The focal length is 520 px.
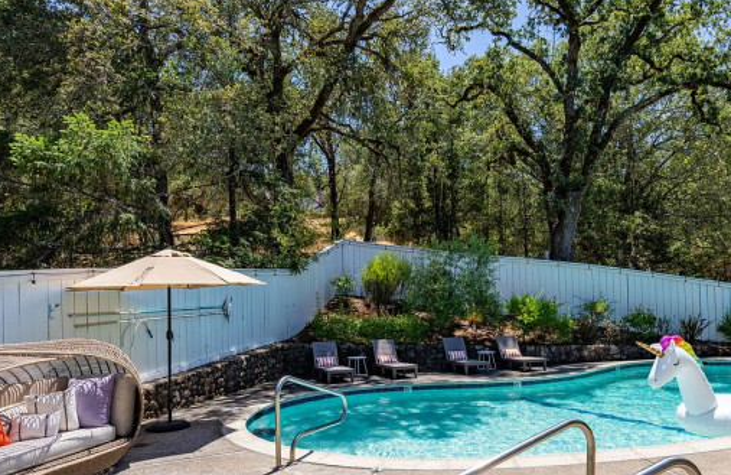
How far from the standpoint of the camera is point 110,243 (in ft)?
44.3

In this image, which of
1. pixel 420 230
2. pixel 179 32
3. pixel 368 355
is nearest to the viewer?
pixel 368 355

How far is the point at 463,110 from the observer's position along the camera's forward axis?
19.2m

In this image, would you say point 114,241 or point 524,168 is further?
point 524,168

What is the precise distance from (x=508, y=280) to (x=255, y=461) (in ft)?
34.5

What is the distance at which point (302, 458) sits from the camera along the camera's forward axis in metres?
5.54

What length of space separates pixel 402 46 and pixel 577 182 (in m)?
6.87

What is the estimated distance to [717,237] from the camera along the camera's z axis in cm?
1988

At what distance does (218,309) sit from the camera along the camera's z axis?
968 cm

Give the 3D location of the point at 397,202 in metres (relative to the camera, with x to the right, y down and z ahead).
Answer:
(1.41, -1.40, 22.06)

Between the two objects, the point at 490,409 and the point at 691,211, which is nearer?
the point at 490,409

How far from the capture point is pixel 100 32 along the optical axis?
1438 centimetres

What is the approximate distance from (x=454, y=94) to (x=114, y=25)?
1061cm

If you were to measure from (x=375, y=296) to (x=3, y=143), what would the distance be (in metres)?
9.93

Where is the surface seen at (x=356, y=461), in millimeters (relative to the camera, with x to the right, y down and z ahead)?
(-78, 2321, 5273)

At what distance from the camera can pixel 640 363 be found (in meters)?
11.7

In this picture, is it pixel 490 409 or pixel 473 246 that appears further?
pixel 473 246

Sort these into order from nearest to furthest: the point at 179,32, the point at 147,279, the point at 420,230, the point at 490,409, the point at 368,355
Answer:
the point at 147,279 < the point at 490,409 < the point at 368,355 < the point at 179,32 < the point at 420,230

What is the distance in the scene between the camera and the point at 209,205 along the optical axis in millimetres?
15724

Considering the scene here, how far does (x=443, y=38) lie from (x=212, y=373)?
11242 millimetres

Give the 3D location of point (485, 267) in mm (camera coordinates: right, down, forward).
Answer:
(3131, 806, 13276)

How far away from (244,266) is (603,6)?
47.4 ft

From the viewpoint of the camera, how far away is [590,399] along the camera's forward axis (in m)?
9.98
